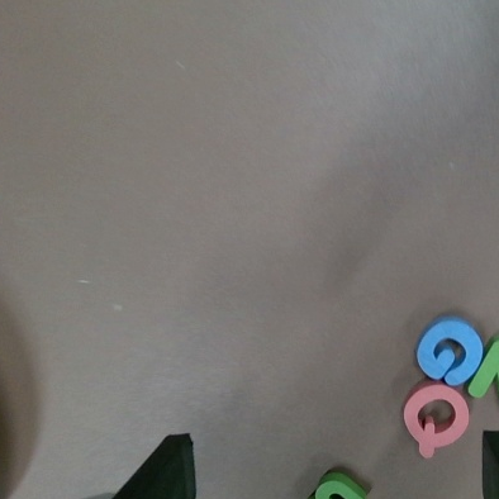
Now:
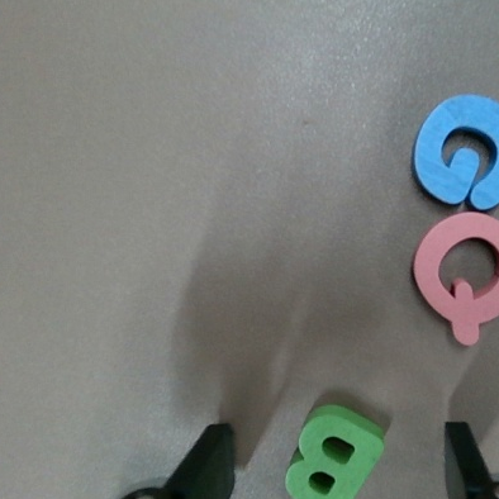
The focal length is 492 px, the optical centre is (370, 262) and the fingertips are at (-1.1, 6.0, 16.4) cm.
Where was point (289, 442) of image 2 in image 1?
[308, 489]
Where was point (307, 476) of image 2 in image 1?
out of view
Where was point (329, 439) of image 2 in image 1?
[334, 494]
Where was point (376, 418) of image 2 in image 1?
[363, 486]
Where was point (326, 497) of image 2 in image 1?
out of view
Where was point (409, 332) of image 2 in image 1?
[394, 443]
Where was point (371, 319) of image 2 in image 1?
[372, 431]
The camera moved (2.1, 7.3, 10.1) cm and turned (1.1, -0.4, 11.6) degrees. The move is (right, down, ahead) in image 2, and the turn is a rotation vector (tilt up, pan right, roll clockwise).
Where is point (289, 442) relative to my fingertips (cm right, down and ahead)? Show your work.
Same point in image 1: (308, 489)
Lens distortion: small
Corrected for the turn = (308, 489) rotated by (-1.1, 0.4, -11.6) degrees = (359, 508)
Parallax in x = 359 - 289 = 70 px
Pixels from centre = 359 - 370 = -11 px
Depth = (focal length * move right - pixels from centre * move ahead) / parallax = (492 * 2.1 - (-11) * 10.1) / 70 = (1033.2 - (-111.1)) / 70 = 1144.3 / 70 = 16.3 cm
Right of the camera = (x - centre x) * depth / focal length = (289 - 370) * 16.3 / 492 = -2.7 cm
Down from the camera = (y - centre y) * depth / focal length = (442 - 262) * 16.3 / 492 = 6.0 cm
Offset = (right, down, depth) - fingertips = (-2.7, 6.0, 16.3) - (-1.1, 6.0, 16.4) = (-1.6, 0.0, -0.1) cm
Between the fingers? yes
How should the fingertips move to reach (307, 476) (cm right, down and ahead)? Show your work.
Same point in image 1: out of view, so can't triangulate
Depth ~ 14.9 cm
Right of the camera = (x - centre x) * depth / focal length = (307 - 370) * 14.9 / 492 = -1.9 cm
Down from the camera = (y - centre y) * depth / focal length = (476 - 262) * 14.9 / 492 = 6.5 cm
Offset = (right, down, depth) - fingertips = (-1.9, 6.5, 14.9) - (-1.1, 6.0, 16.4) = (-0.8, 0.5, -1.5) cm
Between the fingers? yes
